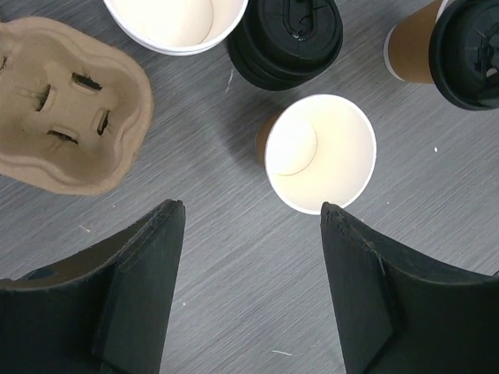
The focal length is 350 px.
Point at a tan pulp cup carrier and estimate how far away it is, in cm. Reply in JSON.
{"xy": [65, 100], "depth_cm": 26.0}
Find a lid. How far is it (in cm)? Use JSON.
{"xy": [486, 32], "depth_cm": 24.0}
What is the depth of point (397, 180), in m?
0.377
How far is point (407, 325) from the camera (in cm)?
6.6
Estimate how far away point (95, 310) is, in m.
0.067
